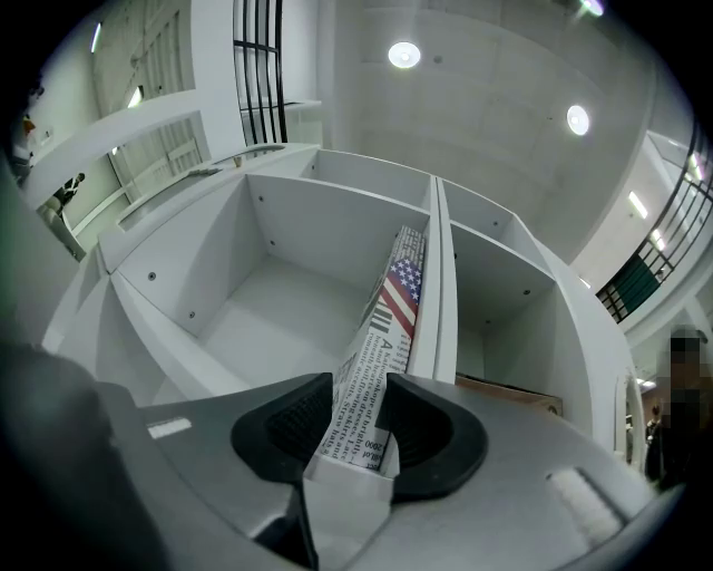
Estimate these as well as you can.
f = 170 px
please estimate depth for the surface at (462, 320)
0.397 m
is the surface at (284, 269) more distant from the lens than the surface at (319, 247)
(Y/N)
Y
Can you tell how far the surface at (312, 251) is from the camera?
0.405 m
Depth reading at the surface at (411, 185)?
0.480 m
The surface at (266, 241) is how far from the camera?
0.433 m
The surface at (284, 269) to the surface at (266, 241), how far?
0.095 m
